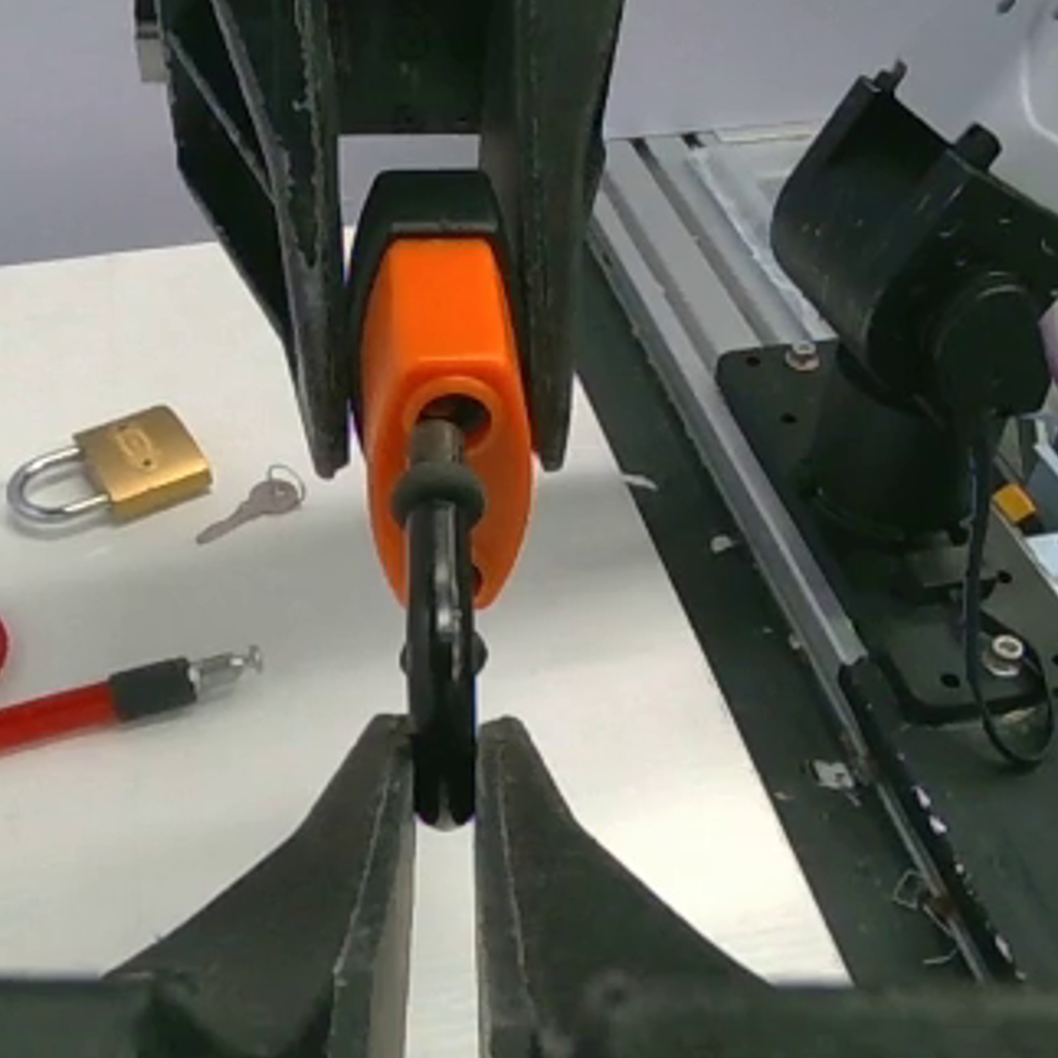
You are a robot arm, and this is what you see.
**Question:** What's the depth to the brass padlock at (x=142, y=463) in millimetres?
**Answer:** Roughly 481 mm from the viewpoint.

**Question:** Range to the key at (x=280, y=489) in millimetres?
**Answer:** Somewhere near 491 mm.

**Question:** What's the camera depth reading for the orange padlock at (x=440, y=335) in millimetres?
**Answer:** 150 mm from the camera.

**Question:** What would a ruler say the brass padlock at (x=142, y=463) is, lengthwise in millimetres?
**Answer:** Roughly 72 mm at its longest.

